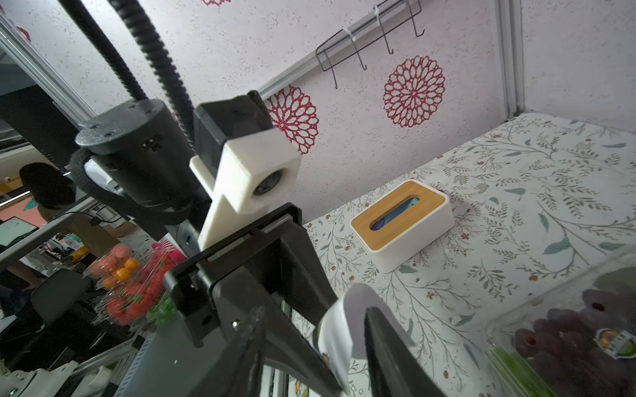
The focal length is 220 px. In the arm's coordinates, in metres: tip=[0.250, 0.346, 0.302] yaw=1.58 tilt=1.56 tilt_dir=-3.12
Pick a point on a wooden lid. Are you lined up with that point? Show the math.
Wooden lid: pixel (376, 239)
Going straight down, the gripper lands at: (329, 337)
Error right in the image ≈ 0.018 m
Error up in the image ≈ 0.286 m
Image right, in the arm's axes = (cos(yaw), sin(yaw)) = (cos(1.58), sin(1.58)) = (-0.009, 1.000)
Image up, in the arm's axes = (-sin(yaw), cos(yaw)) = (-1.000, -0.009)
Move = error right × image right + error up × image up = 0.018 × (-0.009, 1.000) + 0.286 × (-1.000, -0.009) = (-0.286, 0.015) m
Goal = tip + move = (0.250, 0.346) + (-0.286, 0.015) = (-0.036, 0.361) m
Length of the move = √((-0.286)² + 0.015²) = 0.286 m
Lined up (within 0.02 m)? 0.286 ≥ 0.02, so no
